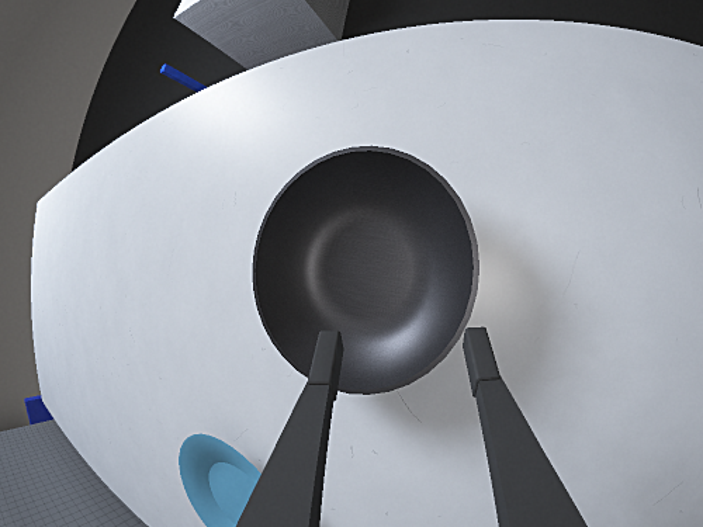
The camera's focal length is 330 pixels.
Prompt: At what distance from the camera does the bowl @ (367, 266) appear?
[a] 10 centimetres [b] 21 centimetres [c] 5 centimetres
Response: [b] 21 centimetres

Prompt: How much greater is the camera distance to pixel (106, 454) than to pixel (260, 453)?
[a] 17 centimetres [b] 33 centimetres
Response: [a] 17 centimetres

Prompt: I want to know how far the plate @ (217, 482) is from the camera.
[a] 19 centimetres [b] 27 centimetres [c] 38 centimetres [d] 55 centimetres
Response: [b] 27 centimetres

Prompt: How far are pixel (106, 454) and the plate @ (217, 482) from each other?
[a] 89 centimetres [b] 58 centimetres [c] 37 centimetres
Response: [c] 37 centimetres

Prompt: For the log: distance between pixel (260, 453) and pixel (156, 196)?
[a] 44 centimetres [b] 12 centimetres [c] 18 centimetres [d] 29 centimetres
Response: [d] 29 centimetres

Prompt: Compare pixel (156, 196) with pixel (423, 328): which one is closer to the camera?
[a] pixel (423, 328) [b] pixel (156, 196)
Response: [a] pixel (423, 328)

